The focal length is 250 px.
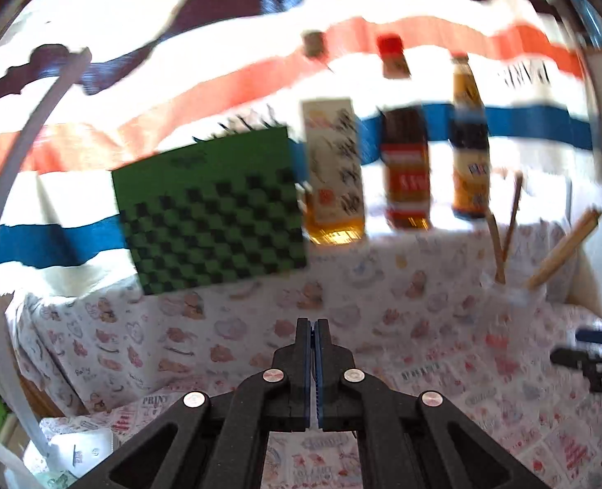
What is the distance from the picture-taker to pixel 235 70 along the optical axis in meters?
0.259

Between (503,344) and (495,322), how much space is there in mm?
36

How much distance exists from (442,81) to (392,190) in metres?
0.182

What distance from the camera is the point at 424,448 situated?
4.7 centimetres

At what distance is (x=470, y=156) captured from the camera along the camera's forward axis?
26.0 centimetres

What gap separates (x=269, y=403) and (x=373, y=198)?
29.4cm

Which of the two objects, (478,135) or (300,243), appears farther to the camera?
(478,135)

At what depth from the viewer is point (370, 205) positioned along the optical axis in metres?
0.328

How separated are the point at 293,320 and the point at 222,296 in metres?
0.084

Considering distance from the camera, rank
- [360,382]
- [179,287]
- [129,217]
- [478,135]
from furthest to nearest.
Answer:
1. [478,135]
2. [179,287]
3. [129,217]
4. [360,382]

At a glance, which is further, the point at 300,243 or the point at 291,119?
the point at 291,119

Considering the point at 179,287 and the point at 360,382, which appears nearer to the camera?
the point at 360,382

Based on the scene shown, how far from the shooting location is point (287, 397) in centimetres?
7.0

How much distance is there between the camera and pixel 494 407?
16.4 centimetres

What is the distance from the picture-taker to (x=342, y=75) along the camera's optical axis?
0.251 m

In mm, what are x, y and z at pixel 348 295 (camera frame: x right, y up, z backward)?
(53, -56, -274)

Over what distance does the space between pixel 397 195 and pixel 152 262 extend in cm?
27.9

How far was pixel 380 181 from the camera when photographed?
0.997 ft

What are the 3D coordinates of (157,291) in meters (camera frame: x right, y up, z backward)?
(-0.145, -0.045, -0.222)

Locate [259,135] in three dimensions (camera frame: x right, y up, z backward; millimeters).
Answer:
(-33, 87, -188)

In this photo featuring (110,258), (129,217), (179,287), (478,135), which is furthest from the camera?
(110,258)

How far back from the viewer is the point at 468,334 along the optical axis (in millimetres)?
284

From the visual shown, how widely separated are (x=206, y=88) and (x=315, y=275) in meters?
0.261
